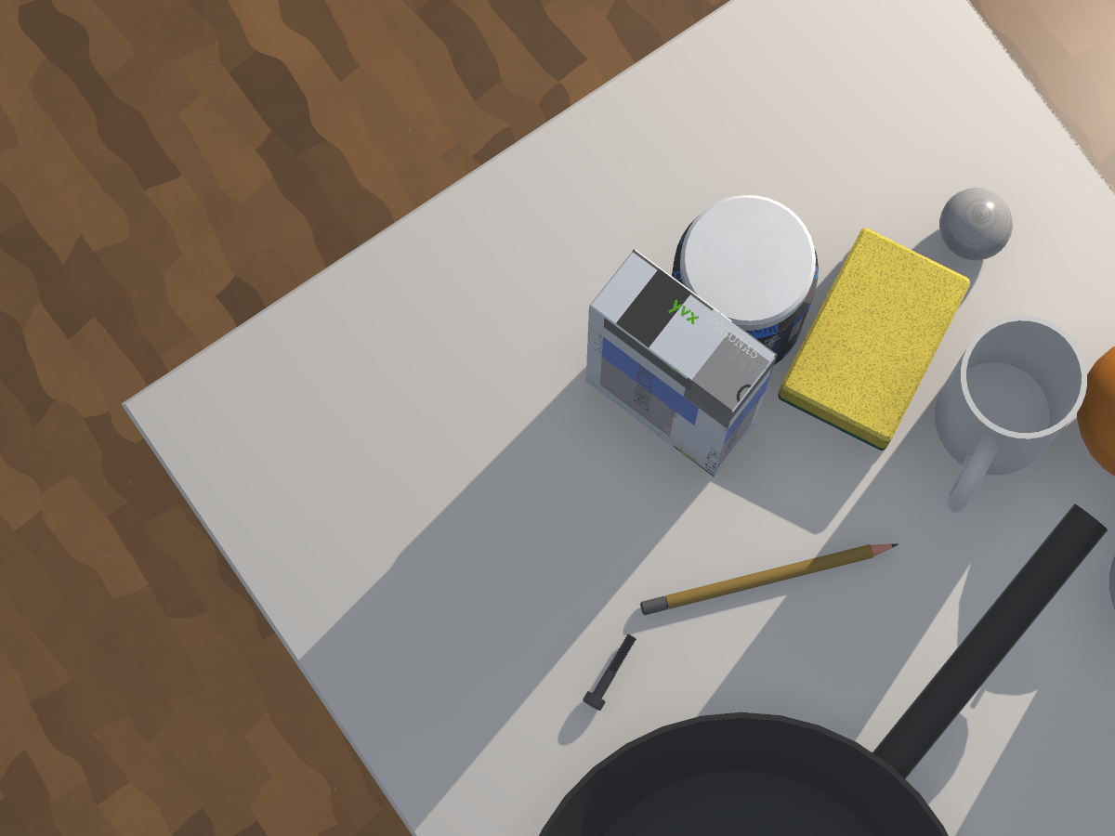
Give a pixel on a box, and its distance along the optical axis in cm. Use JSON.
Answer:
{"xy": [675, 362], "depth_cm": 139.4}

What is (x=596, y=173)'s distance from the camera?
5.231 ft

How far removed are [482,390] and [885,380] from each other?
22.0 centimetres

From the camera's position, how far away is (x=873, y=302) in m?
1.55

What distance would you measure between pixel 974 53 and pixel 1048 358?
7.78 inches

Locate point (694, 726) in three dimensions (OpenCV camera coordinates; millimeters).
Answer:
(71, 161, 1490)

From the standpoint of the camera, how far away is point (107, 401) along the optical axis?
8.122 feet

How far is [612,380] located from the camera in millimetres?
1518

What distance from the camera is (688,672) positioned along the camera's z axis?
1538 mm

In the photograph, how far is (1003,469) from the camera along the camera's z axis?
1544 millimetres

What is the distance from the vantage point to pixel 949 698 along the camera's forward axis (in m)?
1.48

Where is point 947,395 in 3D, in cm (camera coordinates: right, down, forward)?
(20.7, -1.2, 151.7)

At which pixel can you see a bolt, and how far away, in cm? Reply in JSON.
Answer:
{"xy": [609, 675], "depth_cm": 152.9}

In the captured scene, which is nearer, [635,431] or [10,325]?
[635,431]

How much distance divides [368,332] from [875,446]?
0.28 m

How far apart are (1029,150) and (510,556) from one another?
36.8cm

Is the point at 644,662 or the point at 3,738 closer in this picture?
the point at 644,662

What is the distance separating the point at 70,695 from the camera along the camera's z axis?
7.954ft
